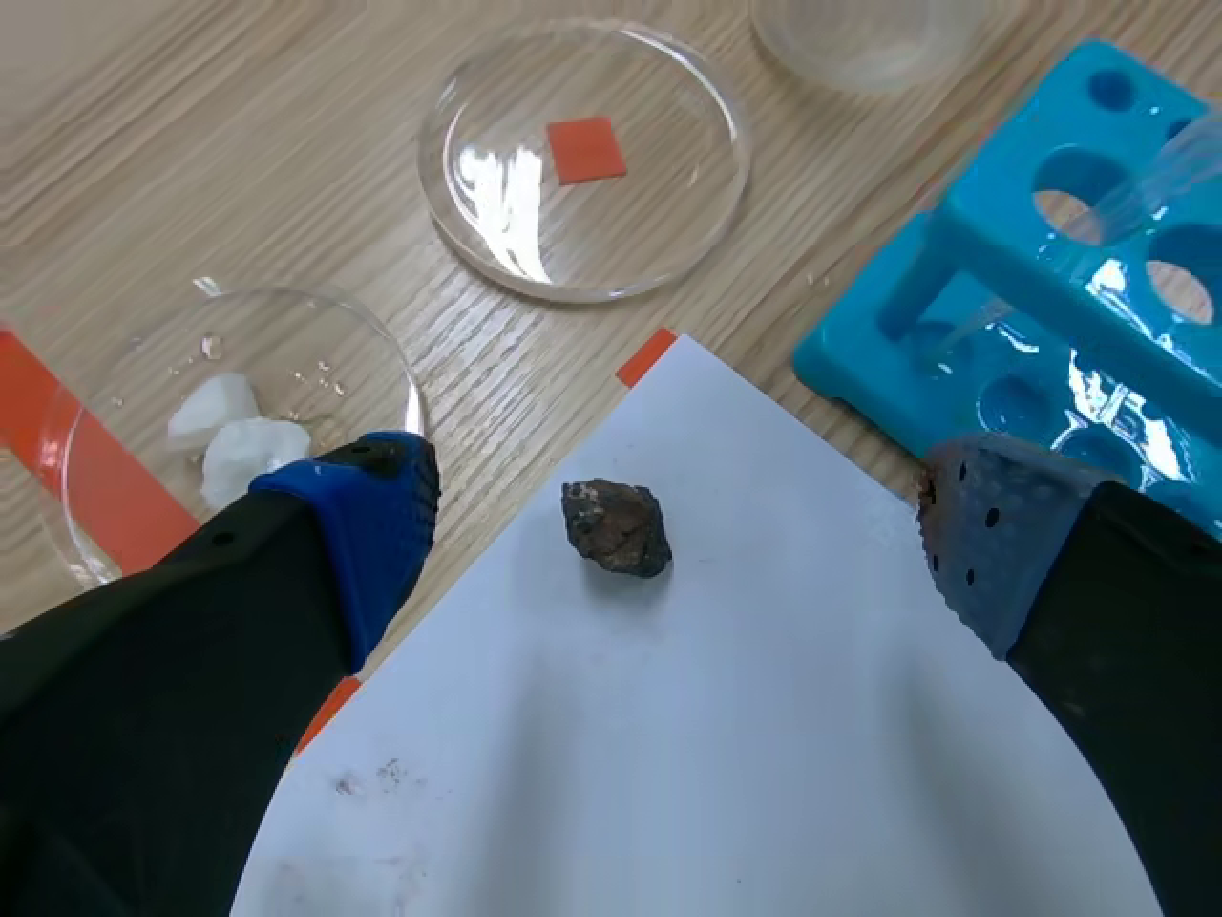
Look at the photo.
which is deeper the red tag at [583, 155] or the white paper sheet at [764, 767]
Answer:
red tag
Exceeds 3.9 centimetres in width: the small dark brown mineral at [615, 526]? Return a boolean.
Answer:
false
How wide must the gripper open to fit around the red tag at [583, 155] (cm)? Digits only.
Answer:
2
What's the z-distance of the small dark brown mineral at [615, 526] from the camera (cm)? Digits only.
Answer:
16
